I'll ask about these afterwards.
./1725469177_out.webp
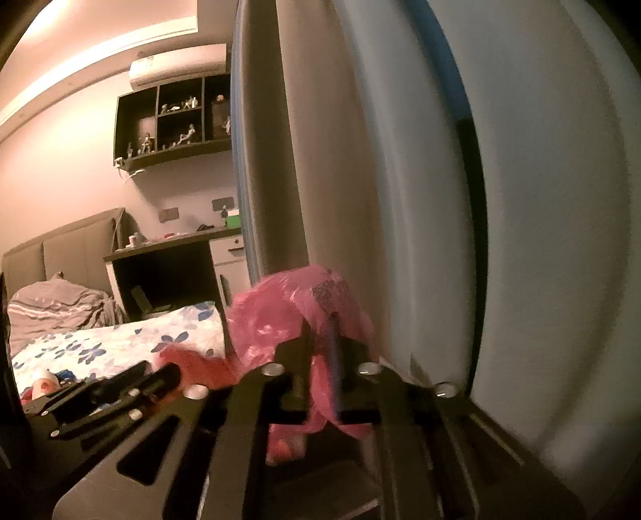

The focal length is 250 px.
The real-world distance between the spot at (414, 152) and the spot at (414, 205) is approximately 5 cm.
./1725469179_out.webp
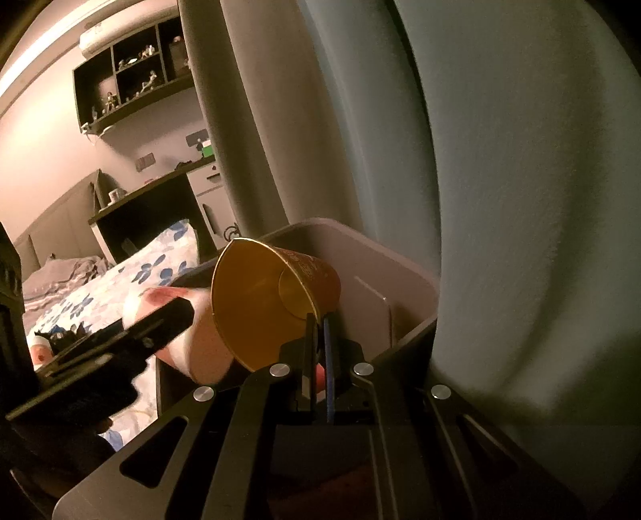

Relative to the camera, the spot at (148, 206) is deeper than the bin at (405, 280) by 112 cm.
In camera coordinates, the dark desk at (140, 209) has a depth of 134 cm.
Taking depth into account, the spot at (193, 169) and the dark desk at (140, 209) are 54 cm apart.
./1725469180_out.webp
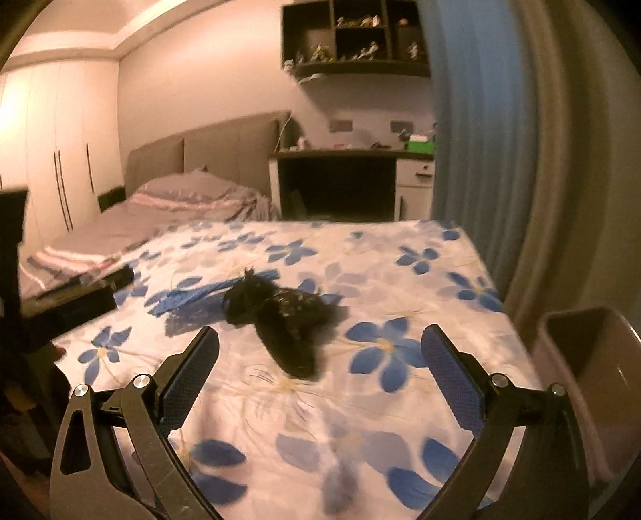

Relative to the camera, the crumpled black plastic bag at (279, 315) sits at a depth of 23 cm.
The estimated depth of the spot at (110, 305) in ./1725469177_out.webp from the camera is 111 cm.
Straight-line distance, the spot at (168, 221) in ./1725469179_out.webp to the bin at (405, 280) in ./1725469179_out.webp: 163 cm.
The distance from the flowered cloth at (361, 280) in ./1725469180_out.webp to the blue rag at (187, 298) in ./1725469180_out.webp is 25 cm.
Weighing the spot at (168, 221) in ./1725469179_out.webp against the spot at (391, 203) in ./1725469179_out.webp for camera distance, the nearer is the spot at (391, 203) in ./1725469179_out.webp.
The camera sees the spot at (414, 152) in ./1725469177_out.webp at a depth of 18 cm.
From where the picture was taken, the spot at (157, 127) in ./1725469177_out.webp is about 130 cm away.
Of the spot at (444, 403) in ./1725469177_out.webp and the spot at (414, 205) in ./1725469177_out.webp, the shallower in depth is the spot at (444, 403) in ./1725469177_out.webp.
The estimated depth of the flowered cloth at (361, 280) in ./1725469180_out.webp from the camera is 37 cm.
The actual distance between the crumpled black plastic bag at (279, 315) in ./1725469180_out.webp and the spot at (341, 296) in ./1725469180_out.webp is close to 13 cm.
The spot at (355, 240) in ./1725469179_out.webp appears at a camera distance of 27 cm.
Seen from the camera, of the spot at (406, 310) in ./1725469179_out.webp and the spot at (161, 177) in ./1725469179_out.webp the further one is the spot at (161, 177) in ./1725469179_out.webp.
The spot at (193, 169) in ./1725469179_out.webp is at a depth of 120 cm.
